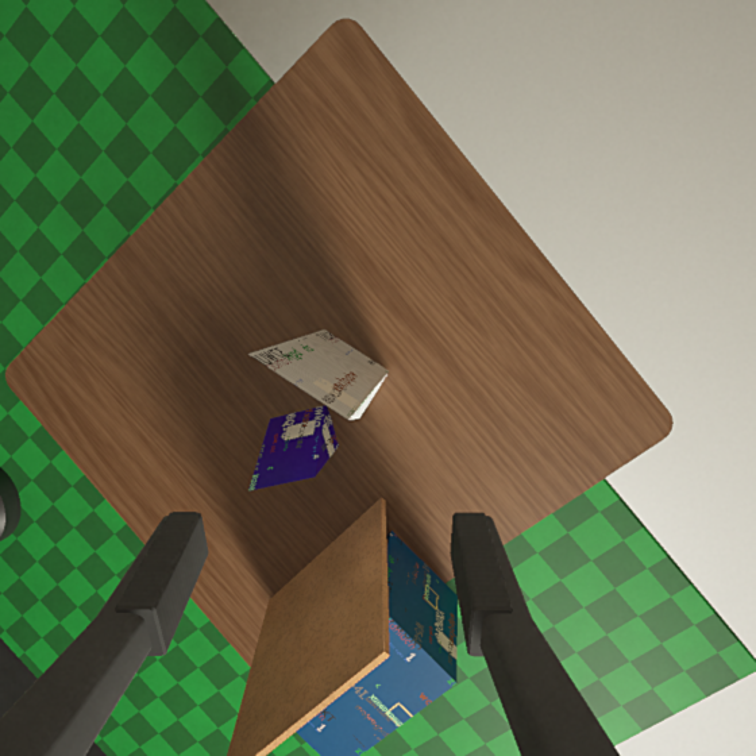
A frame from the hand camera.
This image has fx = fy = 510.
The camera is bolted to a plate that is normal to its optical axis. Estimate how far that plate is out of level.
approx. 14 deg
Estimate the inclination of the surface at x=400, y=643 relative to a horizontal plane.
approx. 0 deg
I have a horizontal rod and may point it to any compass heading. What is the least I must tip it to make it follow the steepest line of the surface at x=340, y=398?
approx. 90 deg
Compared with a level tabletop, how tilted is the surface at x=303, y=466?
approx. 63 deg
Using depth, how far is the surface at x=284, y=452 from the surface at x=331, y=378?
approx. 11 centimetres
